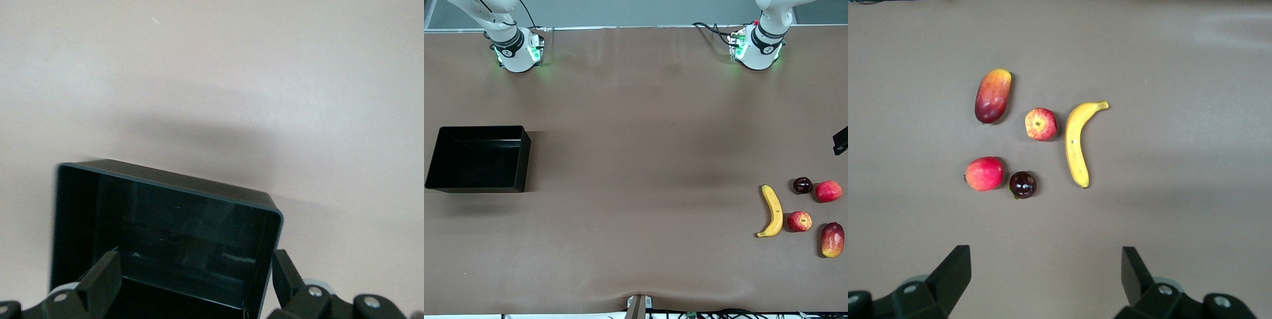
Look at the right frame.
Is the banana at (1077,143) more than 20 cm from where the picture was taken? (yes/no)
Yes.

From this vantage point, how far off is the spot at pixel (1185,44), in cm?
The depth is 55.1 cm.

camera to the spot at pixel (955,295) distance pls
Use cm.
Somewhere near 12.8 cm.

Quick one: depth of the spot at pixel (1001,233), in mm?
613 mm, roughly.

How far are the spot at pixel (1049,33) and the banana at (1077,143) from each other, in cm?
That's roughly 25.3 cm.

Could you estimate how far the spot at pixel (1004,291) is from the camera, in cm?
It's 62.6 cm away.

